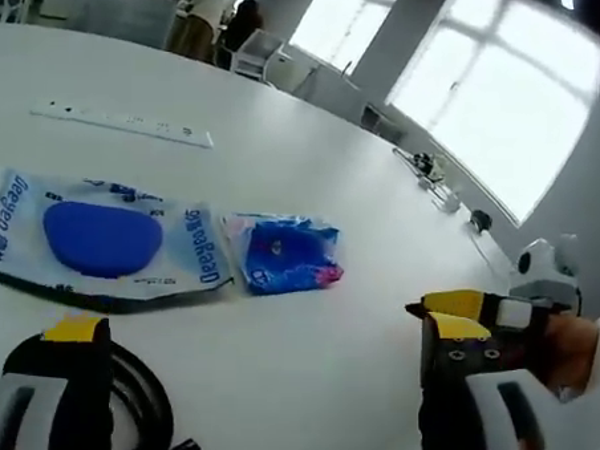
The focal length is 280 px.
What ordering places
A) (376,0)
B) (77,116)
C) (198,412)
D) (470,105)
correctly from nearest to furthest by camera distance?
(198,412)
(77,116)
(470,105)
(376,0)

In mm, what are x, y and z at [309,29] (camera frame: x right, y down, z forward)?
(234, -2887, 3456)

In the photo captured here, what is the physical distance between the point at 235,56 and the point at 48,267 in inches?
114.31

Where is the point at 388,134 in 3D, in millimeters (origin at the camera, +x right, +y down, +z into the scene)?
(776, -755, 2244)

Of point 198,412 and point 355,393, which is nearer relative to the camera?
point 198,412

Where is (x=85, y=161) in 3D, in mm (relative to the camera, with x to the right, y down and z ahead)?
(-237, -67, 239)

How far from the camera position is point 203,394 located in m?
0.161

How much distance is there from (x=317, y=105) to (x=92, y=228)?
134.1 cm

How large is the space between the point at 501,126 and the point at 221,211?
236.4cm

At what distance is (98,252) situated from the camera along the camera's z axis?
0.573 feet

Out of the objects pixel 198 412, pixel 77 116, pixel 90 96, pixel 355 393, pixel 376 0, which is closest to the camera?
pixel 198 412

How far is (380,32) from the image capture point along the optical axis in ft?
8.204

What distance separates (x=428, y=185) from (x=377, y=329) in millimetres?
967

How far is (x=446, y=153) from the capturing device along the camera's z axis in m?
2.076

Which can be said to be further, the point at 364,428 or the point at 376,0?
the point at 376,0

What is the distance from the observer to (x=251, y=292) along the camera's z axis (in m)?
0.255

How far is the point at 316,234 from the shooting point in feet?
1.079

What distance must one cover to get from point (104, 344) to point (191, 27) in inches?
114.00

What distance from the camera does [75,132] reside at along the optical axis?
255 millimetres

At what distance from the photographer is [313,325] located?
266 millimetres

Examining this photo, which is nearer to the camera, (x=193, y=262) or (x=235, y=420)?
(x=235, y=420)

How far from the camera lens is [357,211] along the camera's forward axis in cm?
52.2

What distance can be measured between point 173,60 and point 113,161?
597mm
